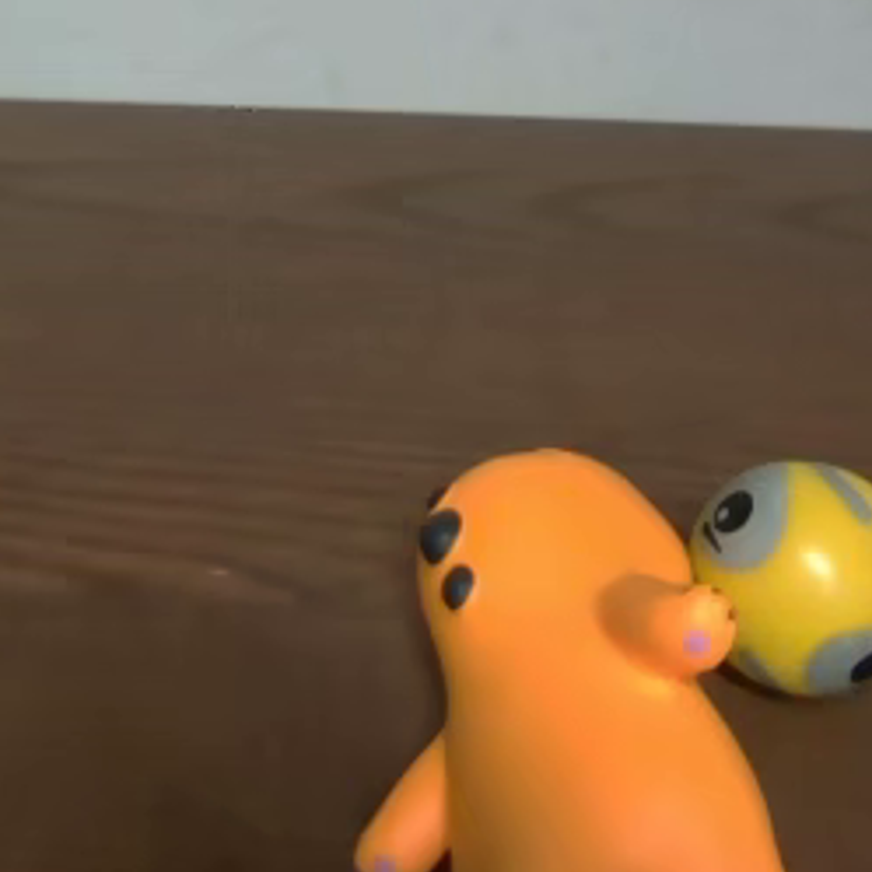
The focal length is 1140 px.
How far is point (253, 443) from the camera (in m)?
0.377
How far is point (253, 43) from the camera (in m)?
0.597
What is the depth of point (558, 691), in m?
0.224
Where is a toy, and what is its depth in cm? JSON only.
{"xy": [803, 537], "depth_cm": 28.1}
